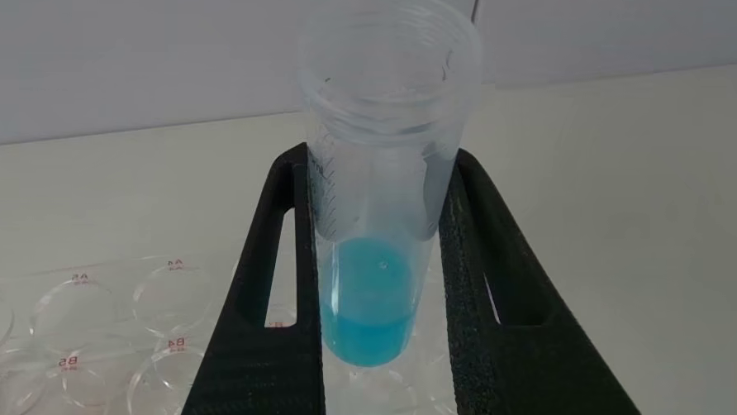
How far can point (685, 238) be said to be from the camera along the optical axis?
13.83 inches

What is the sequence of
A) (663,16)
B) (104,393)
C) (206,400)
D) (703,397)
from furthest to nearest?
(663,16), (703,397), (104,393), (206,400)

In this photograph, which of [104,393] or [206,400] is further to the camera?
[104,393]

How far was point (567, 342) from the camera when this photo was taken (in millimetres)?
78

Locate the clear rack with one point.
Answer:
(80, 317)

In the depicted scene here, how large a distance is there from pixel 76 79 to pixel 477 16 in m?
0.281

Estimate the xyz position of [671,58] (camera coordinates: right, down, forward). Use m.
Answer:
(0.260, -0.129, 0.470)

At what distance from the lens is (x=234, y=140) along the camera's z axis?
37.6 centimetres

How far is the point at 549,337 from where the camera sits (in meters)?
0.078

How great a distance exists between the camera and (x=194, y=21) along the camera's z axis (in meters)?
0.328

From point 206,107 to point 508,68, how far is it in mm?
238

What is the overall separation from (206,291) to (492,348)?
24.2 centimetres

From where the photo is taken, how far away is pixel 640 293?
0.320 meters

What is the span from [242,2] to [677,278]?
1.028 ft

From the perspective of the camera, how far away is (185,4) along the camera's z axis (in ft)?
1.043

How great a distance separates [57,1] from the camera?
0.294 meters

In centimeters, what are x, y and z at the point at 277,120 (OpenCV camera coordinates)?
(-6.9, -6.6, 39.5)

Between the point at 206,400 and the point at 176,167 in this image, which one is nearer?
the point at 206,400
